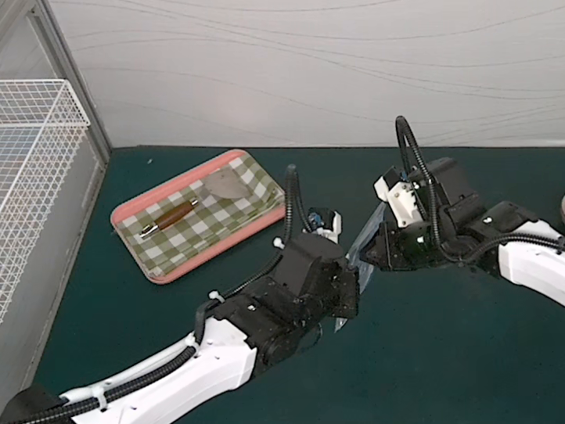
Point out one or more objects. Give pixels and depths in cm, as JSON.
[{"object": "green checkered cloth", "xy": [212, 207], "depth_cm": 113.2}, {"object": "wooden handled spatula", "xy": [224, 181], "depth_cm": 115.7}, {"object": "pink tray", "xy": [170, 229], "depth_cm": 109.3}]
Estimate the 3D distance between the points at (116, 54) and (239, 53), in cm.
22.7
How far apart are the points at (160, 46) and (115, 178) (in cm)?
30.9
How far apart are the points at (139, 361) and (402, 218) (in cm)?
39.9
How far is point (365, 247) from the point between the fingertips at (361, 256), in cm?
2.7
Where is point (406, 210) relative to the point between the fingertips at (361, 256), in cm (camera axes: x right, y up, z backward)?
6.5, 7.0, 4.9
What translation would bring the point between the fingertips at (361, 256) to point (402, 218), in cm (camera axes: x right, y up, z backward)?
5.7, 5.8, 7.4
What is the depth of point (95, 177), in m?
1.22
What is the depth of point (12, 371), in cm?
92.3
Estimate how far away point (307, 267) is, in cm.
62.4
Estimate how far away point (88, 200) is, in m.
1.18
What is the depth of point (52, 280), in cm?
103.1
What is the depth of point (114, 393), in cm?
46.4
